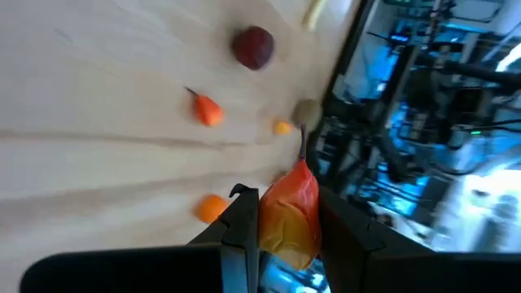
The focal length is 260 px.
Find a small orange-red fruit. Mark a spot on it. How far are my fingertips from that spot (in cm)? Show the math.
Where the fingertips would meet: pixel (286, 195), depth ≈ 11.0 cm
Small orange-red fruit: pixel (291, 215), depth ≈ 8.3 cm
Forward = object depth - fingertip depth = 8.3 - 11.0 = -2.7 cm
Right of the fingertips ≈ -0.1 cm
Down from the fingertips ≈ 0.2 cm
Distance = sqrt(forward^2 + right^2 + down^2) = sqrt((-2.7)^2 + (-0.1)^2 + 0.2^2) = 2.7 cm
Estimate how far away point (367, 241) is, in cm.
6.3
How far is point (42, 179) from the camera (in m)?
0.18
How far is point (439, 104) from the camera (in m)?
0.45
